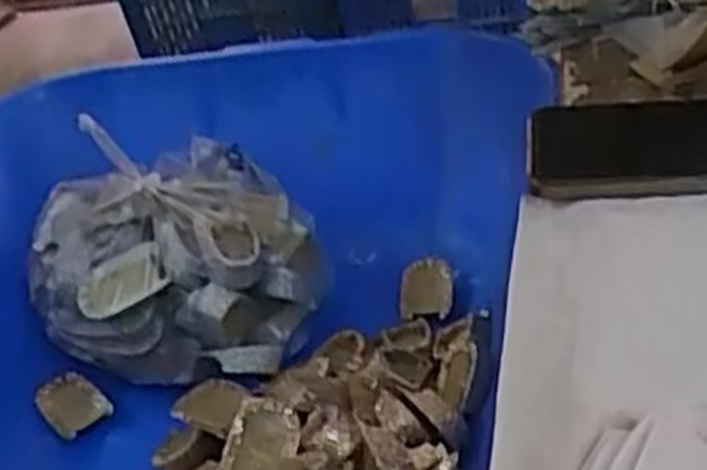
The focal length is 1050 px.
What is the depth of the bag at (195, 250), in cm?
80.6
